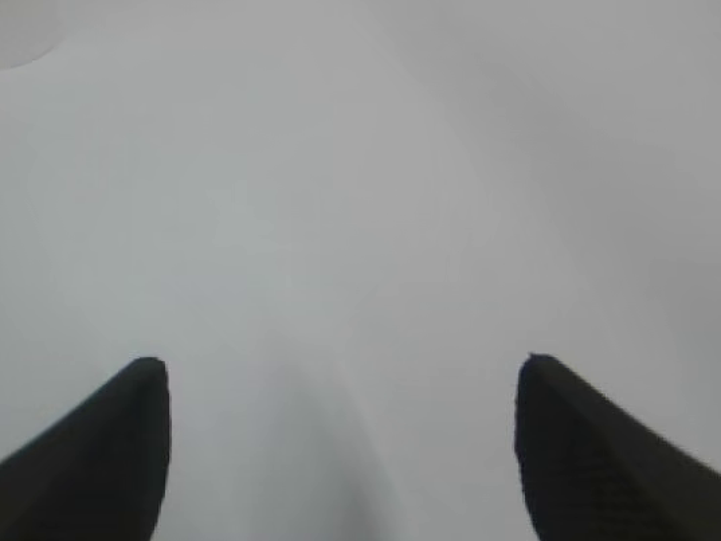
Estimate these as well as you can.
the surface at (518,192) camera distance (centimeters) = 25
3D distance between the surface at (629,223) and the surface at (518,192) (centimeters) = 4
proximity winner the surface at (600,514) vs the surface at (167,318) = surface at (600,514)
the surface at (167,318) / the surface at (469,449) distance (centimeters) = 10
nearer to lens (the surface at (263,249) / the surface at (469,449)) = surface at (469,449)
